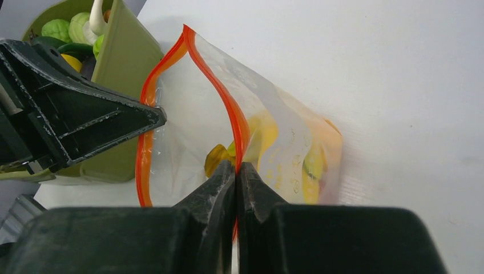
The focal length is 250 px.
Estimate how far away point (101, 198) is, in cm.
50.7
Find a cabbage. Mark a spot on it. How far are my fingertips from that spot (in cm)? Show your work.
Where the fingertips would meet: pixel (235, 166), depth ≈ 14.9 cm
Cabbage: pixel (56, 27), depth ≈ 52.0 cm
Forward = object depth - fingertip depth = 52.0 - 14.9 = 37.1 cm
Right of the fingertips ≈ -39.0 cm
Down from the fingertips ≈ -25.1 cm
Distance = √(forward² + right² + down²) = √(37.1² + (-39.0)² + (-25.1)²) = 59.4 cm
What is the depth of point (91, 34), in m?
0.480
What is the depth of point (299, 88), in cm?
42.5
